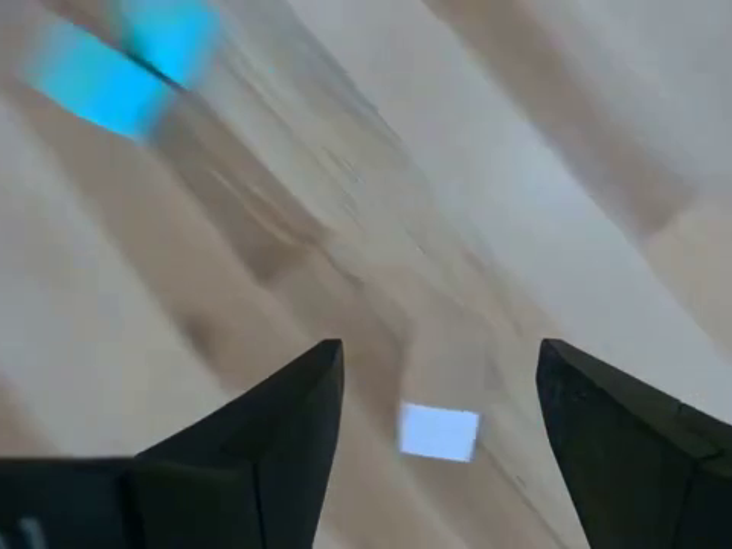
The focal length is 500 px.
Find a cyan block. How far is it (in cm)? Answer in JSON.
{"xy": [101, 86], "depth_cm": 20.3}
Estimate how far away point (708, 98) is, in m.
0.183
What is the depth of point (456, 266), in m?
0.199
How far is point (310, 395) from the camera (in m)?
0.078
